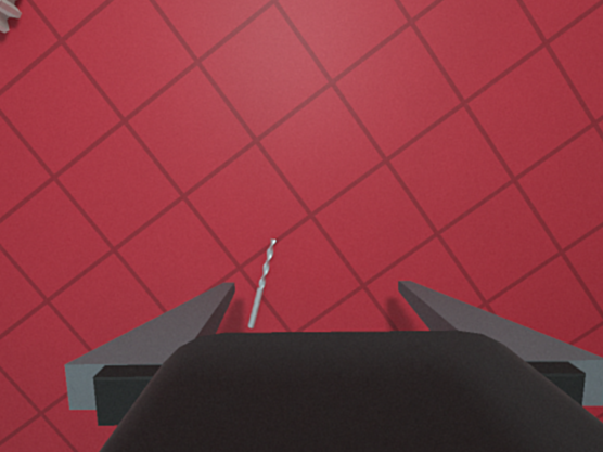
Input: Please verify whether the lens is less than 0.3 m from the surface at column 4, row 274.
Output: Yep.
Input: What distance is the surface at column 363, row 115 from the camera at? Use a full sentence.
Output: The camera is separated from the surface at column 363, row 115 by 0.176 m.
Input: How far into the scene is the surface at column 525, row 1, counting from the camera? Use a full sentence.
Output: From the look of it, the surface at column 525, row 1 is 0.169 m from the camera.
